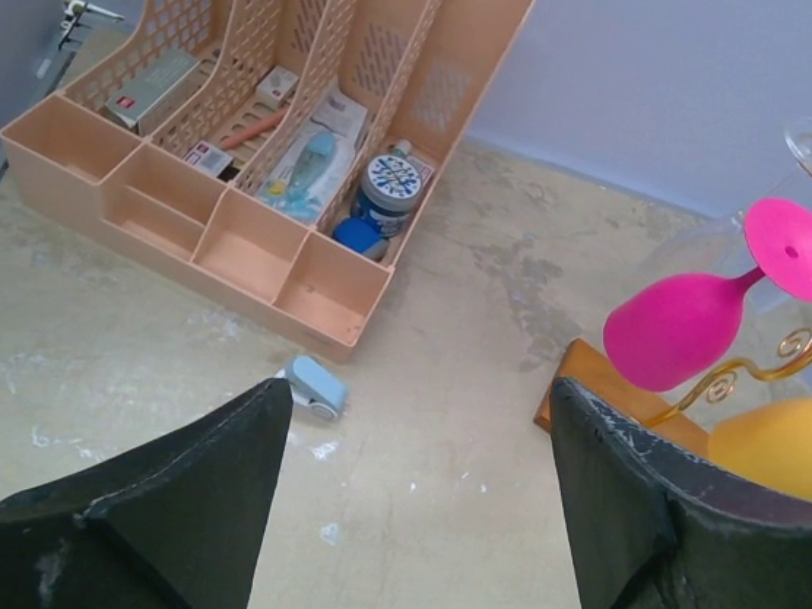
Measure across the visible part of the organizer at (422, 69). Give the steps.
True span ≈ 35.8 cm
Edge pixels: (144, 15), (443, 168)
Span in the image = √((443 - 144)² + (168 - 15)²) = 336 px
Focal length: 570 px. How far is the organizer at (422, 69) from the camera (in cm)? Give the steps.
Distance = focal length × true span / span in the image = 570 × 35.8 / 336 = 60.7 cm
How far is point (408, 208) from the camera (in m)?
0.603
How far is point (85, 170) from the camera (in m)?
0.506
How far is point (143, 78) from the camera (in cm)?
55.2
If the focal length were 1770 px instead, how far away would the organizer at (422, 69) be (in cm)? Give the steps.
Distance = focal length × true span / span in the image = 1770 × 35.8 / 336 = 188.6 cm
